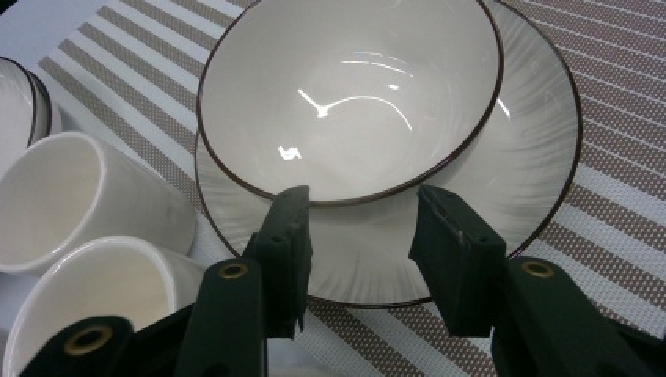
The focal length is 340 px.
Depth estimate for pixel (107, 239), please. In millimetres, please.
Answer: 122 mm
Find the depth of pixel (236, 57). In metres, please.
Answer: 0.153 m
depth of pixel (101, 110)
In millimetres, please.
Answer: 254 mm
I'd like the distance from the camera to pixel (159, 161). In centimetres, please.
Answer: 22.2 cm
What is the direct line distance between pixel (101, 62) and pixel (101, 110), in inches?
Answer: 2.1 in
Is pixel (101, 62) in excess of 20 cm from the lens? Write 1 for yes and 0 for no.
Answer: 1
